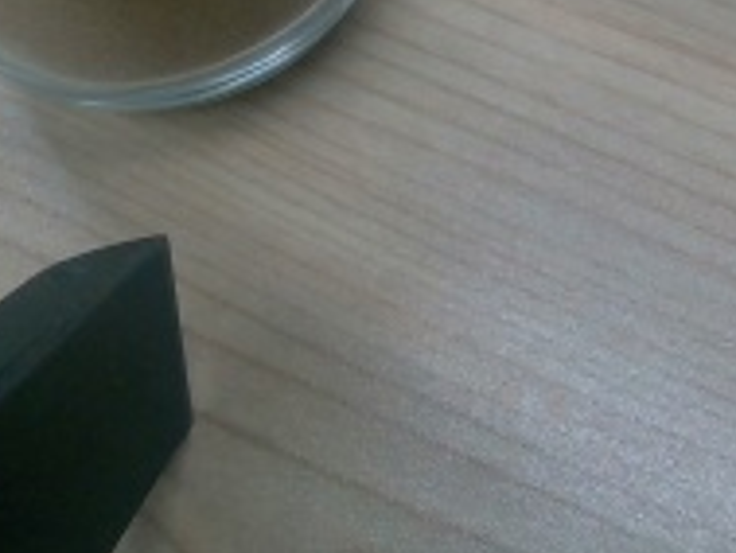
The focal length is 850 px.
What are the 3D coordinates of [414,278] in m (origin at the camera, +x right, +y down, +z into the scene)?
(0.005, 0.000, 0.083)

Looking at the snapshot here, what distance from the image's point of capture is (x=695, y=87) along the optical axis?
0.283ft

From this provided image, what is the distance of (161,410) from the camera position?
0.225 feet

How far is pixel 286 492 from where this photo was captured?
0.078 m

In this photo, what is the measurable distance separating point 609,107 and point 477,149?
0.049 ft

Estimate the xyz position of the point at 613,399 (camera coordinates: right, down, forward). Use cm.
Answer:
(2.2, 1.1, 7.5)

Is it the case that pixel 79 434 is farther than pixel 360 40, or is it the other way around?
pixel 360 40

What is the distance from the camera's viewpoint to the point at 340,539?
0.247ft

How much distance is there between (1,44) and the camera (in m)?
0.081

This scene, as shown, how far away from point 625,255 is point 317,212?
31 mm

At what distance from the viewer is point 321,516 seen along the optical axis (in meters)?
0.076

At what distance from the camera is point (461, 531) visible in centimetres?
7.4

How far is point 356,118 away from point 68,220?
3.1 cm

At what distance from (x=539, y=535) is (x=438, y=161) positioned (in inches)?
1.50

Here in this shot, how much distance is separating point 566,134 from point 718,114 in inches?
0.65

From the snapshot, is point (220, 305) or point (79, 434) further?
point (220, 305)

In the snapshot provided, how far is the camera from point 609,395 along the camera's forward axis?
0.076 metres

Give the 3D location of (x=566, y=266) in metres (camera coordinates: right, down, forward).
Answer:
(0.019, -0.001, 0.081)

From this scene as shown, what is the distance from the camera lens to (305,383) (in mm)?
81

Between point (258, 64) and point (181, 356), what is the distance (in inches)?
1.21
